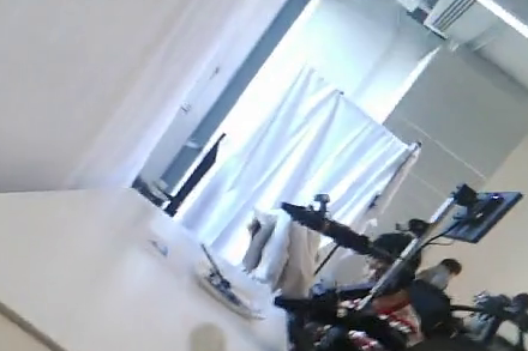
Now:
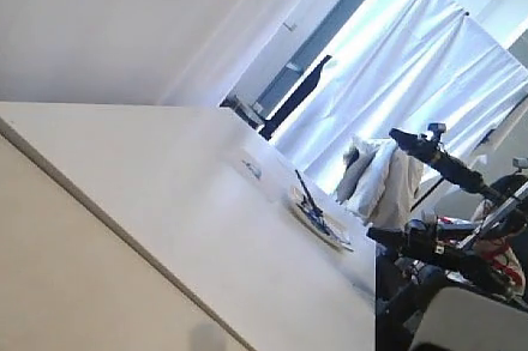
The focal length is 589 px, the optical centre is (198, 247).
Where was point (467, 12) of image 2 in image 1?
[341, 92]
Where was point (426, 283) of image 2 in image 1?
[335, 344]
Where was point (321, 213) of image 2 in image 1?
[228, 285]
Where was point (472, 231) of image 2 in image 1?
[369, 291]
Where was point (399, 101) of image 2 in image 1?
[291, 173]
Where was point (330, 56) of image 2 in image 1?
[225, 134]
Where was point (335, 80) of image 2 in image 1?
[232, 157]
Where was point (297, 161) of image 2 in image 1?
[203, 235]
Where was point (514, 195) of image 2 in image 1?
[400, 256]
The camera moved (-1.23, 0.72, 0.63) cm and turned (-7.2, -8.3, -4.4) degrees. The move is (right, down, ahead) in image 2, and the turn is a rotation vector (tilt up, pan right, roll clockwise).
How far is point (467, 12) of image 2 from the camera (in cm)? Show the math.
Match in image 1: (341, 92)
Lens distortion: small
Without the rotation = (341, 92) rotated by (7.2, 8.3, 4.4) degrees = (460, 16)
Disparity in x = 460 - 467 = -7 px, too small to triangulate
Depth by eye ~ 321.0 cm
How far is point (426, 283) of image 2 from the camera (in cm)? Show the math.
Match in image 1: (335, 344)
Lens distortion: small
Without the rotation = (335, 344) rotated by (7.2, 8.3, 4.4) degrees = (421, 286)
Disparity in x = 421 - 426 = -5 px, too small to triangulate
Depth by eye ~ 133.2 cm
